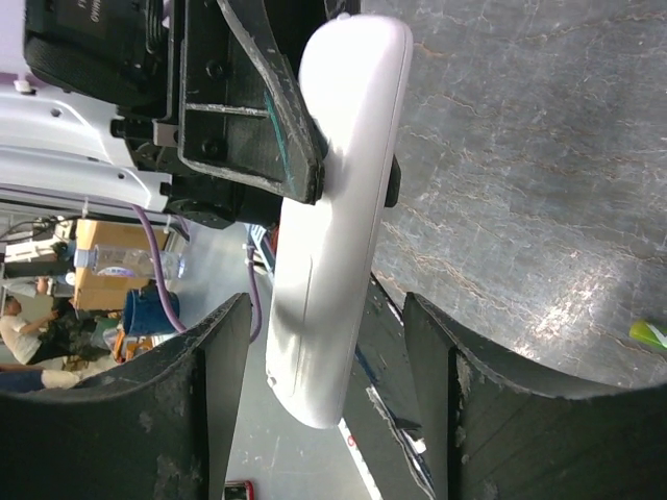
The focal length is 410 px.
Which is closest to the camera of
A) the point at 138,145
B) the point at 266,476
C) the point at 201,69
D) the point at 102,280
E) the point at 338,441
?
the point at 201,69

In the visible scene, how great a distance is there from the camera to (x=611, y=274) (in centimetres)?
22.2

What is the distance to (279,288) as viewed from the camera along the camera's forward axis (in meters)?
0.14

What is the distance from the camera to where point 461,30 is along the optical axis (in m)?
0.32

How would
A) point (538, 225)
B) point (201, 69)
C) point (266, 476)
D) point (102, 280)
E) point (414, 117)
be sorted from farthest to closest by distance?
point (102, 280) → point (266, 476) → point (414, 117) → point (538, 225) → point (201, 69)

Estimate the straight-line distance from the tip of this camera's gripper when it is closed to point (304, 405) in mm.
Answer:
38

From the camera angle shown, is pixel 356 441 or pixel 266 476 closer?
pixel 356 441

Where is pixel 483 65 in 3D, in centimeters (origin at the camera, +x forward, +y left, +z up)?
(30.3, -11.3, 13.9)

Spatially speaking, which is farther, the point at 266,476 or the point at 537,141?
the point at 266,476

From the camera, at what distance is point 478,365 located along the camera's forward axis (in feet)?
0.27

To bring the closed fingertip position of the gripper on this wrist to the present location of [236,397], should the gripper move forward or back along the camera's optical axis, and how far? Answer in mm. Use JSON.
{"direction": "back", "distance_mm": 27}

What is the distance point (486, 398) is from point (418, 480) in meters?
0.28

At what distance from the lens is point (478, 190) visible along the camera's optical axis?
295mm

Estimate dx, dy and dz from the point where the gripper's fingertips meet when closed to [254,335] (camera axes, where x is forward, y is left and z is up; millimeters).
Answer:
(375, 97, -92)

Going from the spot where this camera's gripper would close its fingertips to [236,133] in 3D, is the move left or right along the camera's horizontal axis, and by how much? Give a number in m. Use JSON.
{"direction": "left", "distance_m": 0.034}

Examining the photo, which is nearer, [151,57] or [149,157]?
[151,57]

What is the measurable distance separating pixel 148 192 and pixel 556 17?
1.159ft

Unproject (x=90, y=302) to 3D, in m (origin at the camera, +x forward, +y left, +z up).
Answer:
(0.907, 0.542, -0.117)

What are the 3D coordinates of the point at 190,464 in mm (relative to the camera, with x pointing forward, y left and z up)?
(82, 29, -43)

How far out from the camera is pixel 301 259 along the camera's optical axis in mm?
132

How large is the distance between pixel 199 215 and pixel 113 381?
1.182ft

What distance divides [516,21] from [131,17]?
0.25m

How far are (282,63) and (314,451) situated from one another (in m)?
0.39

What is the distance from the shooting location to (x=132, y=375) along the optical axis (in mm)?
78

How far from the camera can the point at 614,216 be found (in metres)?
0.22

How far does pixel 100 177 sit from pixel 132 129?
4.72 inches

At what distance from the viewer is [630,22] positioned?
0.23m
